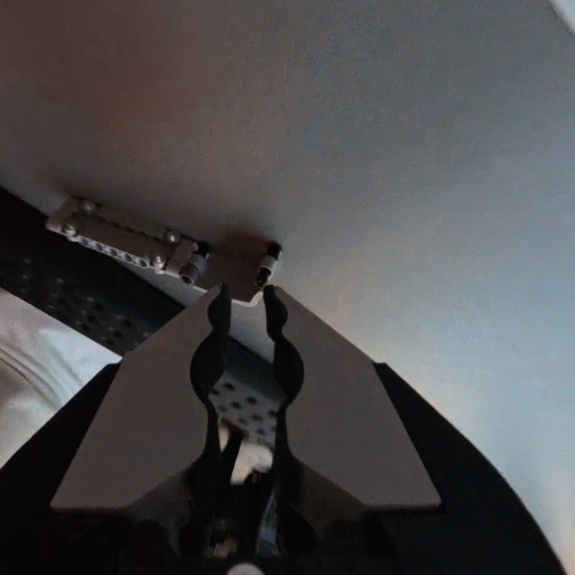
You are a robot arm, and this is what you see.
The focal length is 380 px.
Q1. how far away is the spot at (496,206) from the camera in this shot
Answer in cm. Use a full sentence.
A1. The depth of the spot at (496,206) is 14.5 cm.

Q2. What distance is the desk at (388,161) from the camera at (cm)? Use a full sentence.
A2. In this image, the depth of the desk at (388,161) is roughly 14.2 cm.

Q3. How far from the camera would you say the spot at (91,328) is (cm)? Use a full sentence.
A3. The depth of the spot at (91,328) is 27.0 cm.

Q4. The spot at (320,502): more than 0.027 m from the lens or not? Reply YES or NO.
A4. YES.

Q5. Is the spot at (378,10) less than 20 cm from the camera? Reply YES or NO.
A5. YES.

